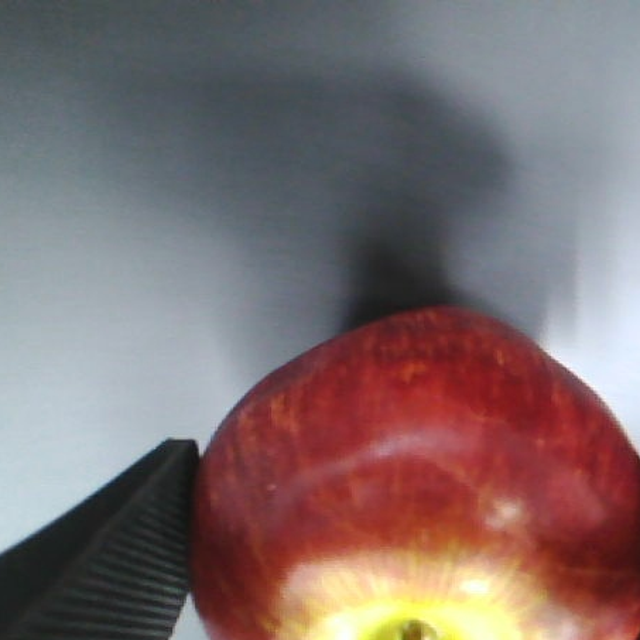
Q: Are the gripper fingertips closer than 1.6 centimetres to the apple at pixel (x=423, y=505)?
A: no
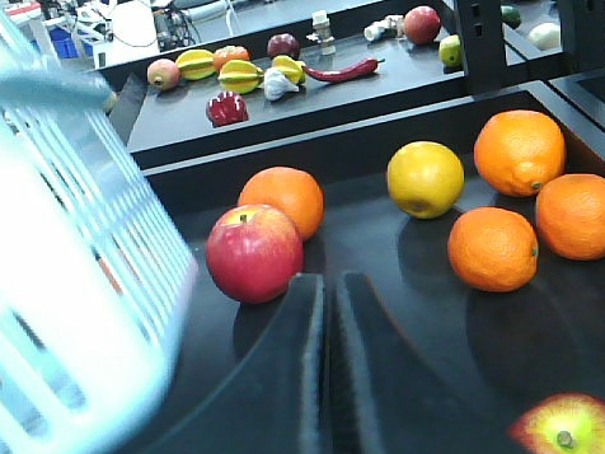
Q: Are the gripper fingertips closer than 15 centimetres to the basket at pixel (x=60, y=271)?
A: no
